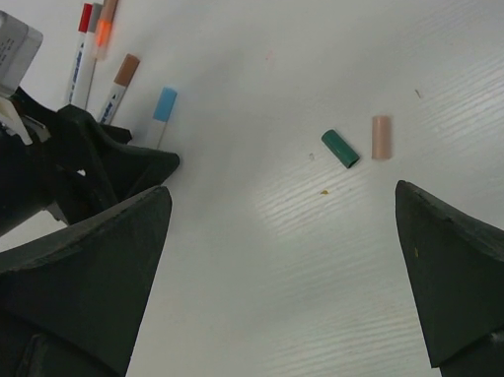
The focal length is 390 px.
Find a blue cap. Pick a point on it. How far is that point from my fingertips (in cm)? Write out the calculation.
Where the fingertips would meet: pixel (281, 193), depth ~ 14.9 cm
Blue cap: pixel (169, 95), depth ~ 35.5 cm
Forward = object depth - fingertip depth = 35.5 - 14.9 = 20.6 cm
Right of the fingertips ~ -10.9 cm
Down from the fingertips ~ -6.3 cm
Straight-line distance = sqrt(forward**2 + right**2 + down**2) = sqrt(20.6**2 + (-10.9)**2 + (-6.3)**2) = 24.1 cm
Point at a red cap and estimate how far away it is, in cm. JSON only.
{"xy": [88, 7], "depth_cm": 39.7}
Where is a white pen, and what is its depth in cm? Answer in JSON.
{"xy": [122, 79], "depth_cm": 37.5}
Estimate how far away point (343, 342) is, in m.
0.280
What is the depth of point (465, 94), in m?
0.261
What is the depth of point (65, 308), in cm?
8.2
